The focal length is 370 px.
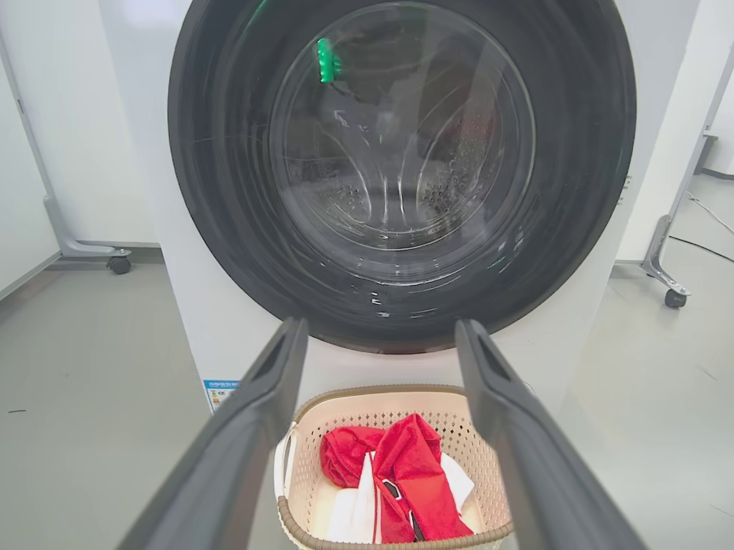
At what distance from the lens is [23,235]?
977 millimetres

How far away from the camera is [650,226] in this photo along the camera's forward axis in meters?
1.063

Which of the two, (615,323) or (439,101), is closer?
(439,101)

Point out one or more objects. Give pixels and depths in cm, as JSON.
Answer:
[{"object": "door", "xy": [220, 192], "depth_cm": 40.6}]

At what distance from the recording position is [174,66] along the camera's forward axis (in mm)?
356

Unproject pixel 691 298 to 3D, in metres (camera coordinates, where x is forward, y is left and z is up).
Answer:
(1.067, -1.002, -0.070)

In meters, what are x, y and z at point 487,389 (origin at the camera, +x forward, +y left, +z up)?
(0.075, -0.025, -0.024)

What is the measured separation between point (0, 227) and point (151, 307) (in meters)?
0.381

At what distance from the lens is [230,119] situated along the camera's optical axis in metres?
0.390

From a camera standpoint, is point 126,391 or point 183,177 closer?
point 183,177

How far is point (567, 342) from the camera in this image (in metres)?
0.528

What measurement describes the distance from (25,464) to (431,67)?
0.811 metres

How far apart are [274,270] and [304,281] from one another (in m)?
0.036

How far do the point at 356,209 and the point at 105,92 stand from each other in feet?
2.815

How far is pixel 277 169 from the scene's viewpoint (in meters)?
0.439

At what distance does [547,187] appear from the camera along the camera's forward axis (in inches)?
15.95

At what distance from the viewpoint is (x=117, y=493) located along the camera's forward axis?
0.532 m

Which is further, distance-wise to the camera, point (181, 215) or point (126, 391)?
point (126, 391)
